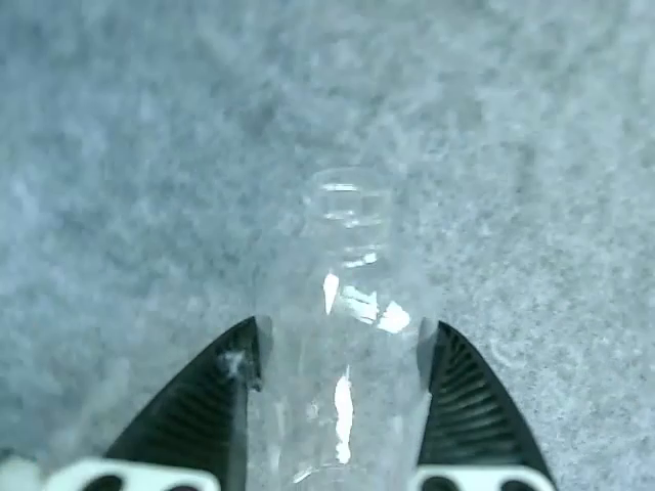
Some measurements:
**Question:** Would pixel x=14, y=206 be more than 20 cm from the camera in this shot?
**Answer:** No.

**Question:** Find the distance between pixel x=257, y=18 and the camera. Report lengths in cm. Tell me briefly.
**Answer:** Pixel x=257, y=18 sits about 10.7 cm away.

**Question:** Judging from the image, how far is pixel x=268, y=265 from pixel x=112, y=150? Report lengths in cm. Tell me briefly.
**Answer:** My estimate is 4.8 cm.

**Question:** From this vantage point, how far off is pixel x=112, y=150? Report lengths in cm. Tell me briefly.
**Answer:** 11.0 cm from the camera.

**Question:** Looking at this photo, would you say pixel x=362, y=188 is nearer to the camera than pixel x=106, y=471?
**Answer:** No.

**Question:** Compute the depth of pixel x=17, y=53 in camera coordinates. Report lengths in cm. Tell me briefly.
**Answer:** The depth is 9.9 cm.

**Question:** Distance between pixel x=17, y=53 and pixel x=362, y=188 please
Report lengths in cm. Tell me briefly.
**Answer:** Approximately 8.5 cm.

